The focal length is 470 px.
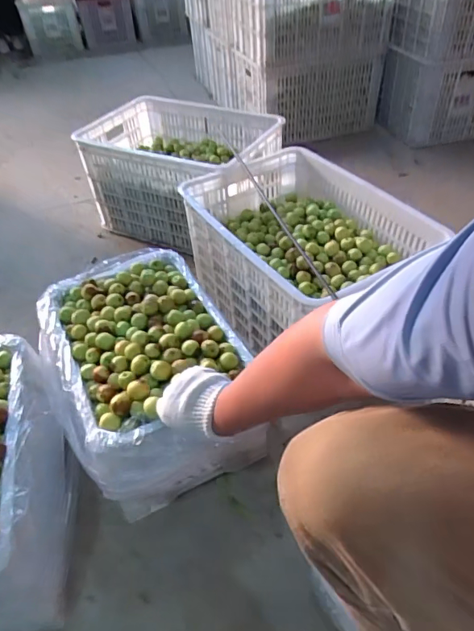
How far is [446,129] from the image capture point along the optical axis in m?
1.952

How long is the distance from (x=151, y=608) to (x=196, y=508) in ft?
0.548

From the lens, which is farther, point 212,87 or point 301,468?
point 212,87

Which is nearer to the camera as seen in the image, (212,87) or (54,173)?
(54,173)

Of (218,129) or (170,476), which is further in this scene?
(218,129)

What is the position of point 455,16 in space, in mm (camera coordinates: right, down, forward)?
(810, -1112, 1740)

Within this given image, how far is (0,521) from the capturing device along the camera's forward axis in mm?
596

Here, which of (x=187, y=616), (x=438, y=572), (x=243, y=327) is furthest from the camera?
(x=243, y=327)

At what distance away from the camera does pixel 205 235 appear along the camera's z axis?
1060 mm

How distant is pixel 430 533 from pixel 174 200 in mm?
1125

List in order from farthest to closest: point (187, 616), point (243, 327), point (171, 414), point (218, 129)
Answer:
point (218, 129), point (243, 327), point (187, 616), point (171, 414)

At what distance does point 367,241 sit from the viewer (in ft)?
3.401

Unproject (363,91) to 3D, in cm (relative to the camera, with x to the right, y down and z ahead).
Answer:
(54.9, -97.1, 202.8)

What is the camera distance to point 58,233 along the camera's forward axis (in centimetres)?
149.5

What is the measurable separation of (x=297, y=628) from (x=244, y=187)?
3.093 feet

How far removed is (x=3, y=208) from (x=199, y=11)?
134.6 cm

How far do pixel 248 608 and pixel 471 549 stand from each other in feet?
1.695

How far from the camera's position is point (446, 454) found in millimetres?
340

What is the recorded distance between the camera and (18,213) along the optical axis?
1.655 meters

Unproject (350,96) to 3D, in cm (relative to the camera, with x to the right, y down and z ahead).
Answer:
(48.6, -93.9, 201.2)

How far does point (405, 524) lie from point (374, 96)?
6.860 ft

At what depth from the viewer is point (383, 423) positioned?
366 millimetres

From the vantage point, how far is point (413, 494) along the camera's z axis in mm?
328
